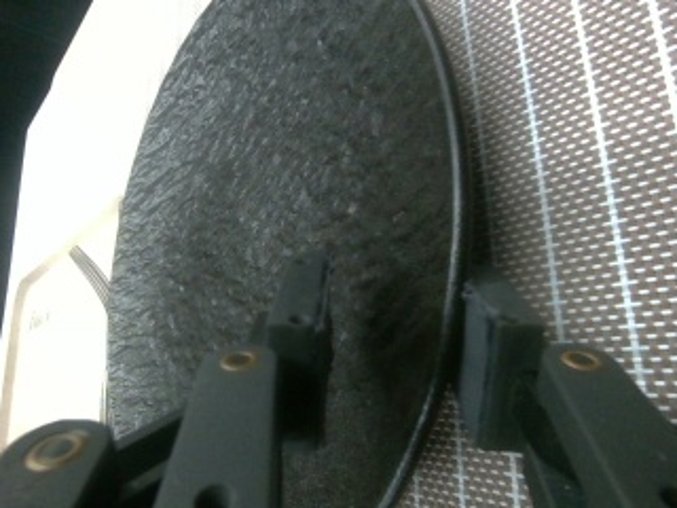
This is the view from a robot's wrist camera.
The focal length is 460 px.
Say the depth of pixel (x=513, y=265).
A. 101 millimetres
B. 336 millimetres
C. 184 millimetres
A. 101 millimetres
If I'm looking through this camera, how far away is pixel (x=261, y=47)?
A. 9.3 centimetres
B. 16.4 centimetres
B. 16.4 centimetres
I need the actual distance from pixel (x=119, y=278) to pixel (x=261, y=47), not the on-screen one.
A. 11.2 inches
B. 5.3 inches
B. 5.3 inches
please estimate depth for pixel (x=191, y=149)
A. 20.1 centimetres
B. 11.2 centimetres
A. 20.1 centimetres
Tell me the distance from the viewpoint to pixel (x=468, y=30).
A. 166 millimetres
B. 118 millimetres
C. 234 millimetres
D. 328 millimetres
B. 118 millimetres
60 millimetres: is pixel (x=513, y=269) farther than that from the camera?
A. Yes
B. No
A. Yes
